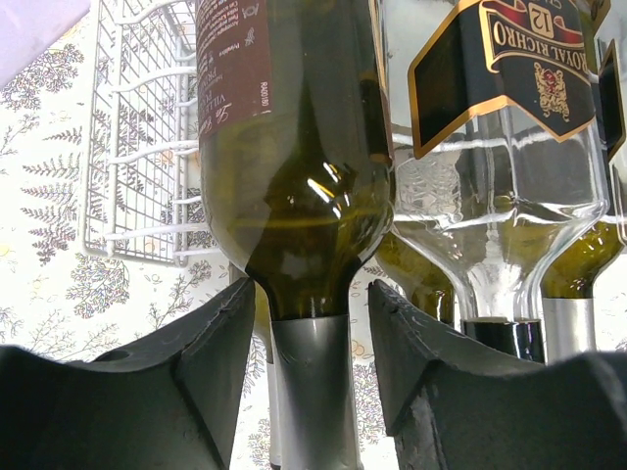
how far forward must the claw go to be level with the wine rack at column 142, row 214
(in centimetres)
14.3 centimetres

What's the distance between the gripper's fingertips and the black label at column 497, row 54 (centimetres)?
10.4 centimetres

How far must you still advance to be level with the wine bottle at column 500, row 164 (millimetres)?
15 millimetres

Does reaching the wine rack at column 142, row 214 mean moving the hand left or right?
left

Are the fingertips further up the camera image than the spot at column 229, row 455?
yes

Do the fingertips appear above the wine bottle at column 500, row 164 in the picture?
no

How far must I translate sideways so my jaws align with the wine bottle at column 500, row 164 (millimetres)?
61 millimetres to the right

